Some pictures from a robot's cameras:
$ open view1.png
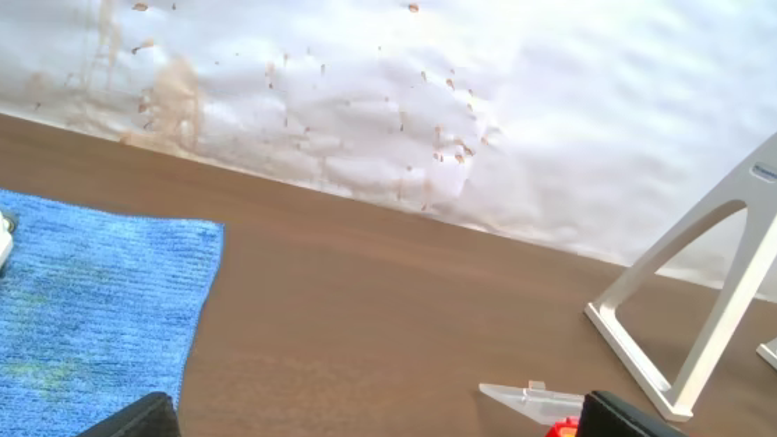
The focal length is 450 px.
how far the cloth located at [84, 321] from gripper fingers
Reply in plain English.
Measured at the fingertips, my distance to the cloth located at [84, 321] is 28.6 centimetres.
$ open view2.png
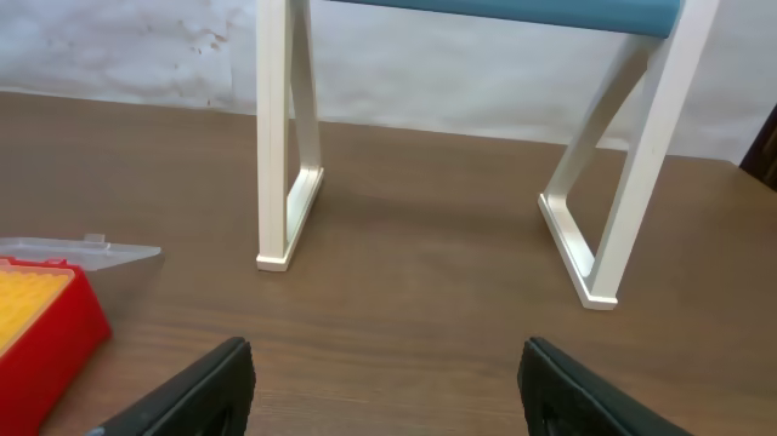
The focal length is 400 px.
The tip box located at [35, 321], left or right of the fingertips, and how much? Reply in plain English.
The sideways correction needed to align the end effector with the tip box located at [35, 321] is 19.3 centimetres left.
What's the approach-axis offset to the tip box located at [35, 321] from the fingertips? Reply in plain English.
Along where the gripper points, the separation between its tips and the tip box located at [35, 321] is 9.0 centimetres.
